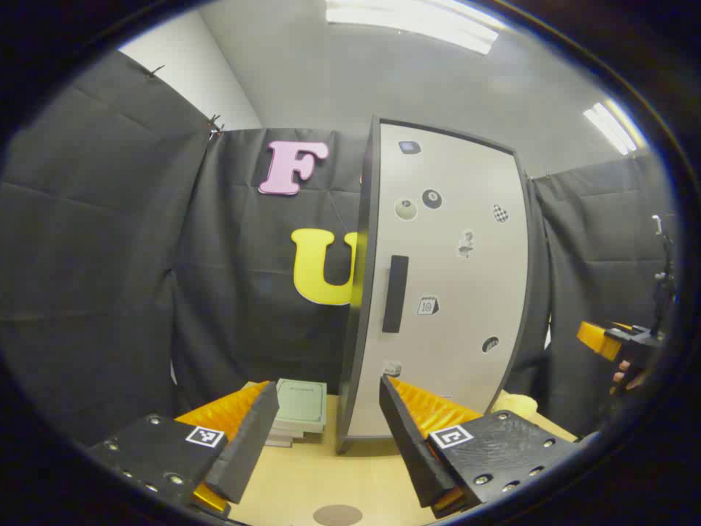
Give me the depth of the dark vertical handle at (395, 294). (in metres)
The depth is 0.401 m.
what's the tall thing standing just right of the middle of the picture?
it's a tall cabinet with a pale door and dark edges.
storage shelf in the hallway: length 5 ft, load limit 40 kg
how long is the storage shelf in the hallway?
the storage shelf in the hallway is 5 ft long.
Where along the depth axis is pixel (366, 123), counting from the camera (metres)?
Roughly 2.364 m from the viewpoint.
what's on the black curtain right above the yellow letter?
a pink letter f
Report the depth value at the tall grey cabinet at (447, 277). (in metres)
Somewhere near 0.421 m.
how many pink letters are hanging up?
there's just one pink letter.
